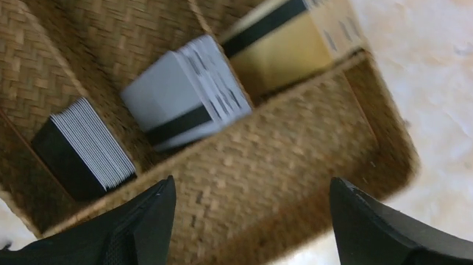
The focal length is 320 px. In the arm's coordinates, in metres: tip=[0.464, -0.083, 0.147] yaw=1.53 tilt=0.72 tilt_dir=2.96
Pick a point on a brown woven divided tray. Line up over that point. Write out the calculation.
Brown woven divided tray: pixel (55, 32)
Going straight down, the gripper lands at: (234, 144)
Error right in the picture ≈ -0.121 m
Error up in the picture ≈ 0.083 m
Picture right, in the arm's axes = (cos(yaw), sin(yaw)) = (cos(1.53), sin(1.53)) = (0.041, 0.999)
Picture up, in the arm's axes = (-sin(yaw), cos(yaw)) = (-0.999, 0.041)
Move = error right × picture right + error up × picture up = -0.121 × (0.041, 0.999) + 0.083 × (-0.999, 0.041) = (-0.088, -0.117) m
Target = tip + move = (0.464, -0.083) + (-0.088, -0.117) = (0.376, -0.200) m
Length of the move = √((-0.088)² + (-0.117)²) = 0.146 m
Lined up to begin with (within 0.02 m)? 0.146 ≥ 0.02, so no
